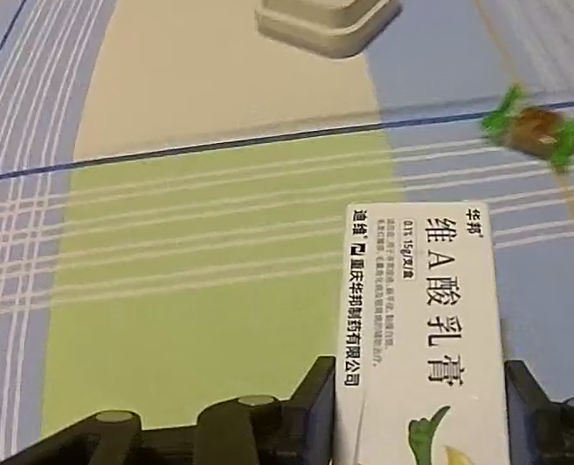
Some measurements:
Give me the range from the camera to the spot at x=480, y=249. Give it in centimetres. About 15.4 centimeters.
How far into the scene is the spot at x=499, y=391, counting from the camera? Give it in centimetres. About 13.1 centimeters.
Let me know the depth of the spot at x=336, y=371. Give it in centimetres. About 14.2 centimeters.
